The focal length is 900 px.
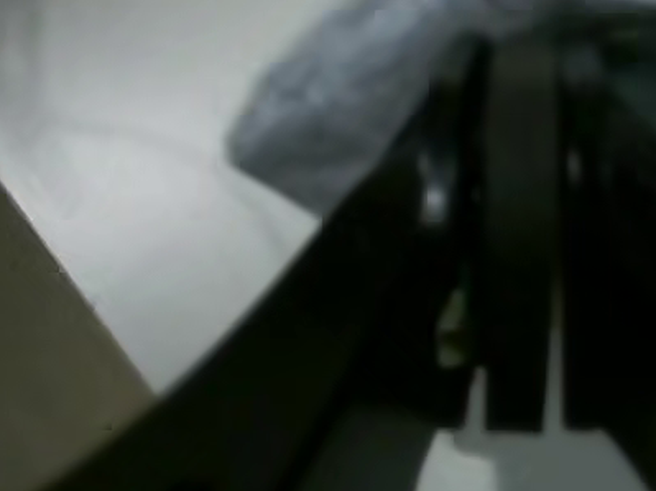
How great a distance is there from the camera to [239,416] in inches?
2.64

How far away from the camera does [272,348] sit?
73 mm

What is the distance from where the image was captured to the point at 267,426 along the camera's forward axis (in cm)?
6.6

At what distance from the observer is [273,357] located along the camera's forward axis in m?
0.072

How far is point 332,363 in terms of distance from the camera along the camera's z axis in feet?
0.231
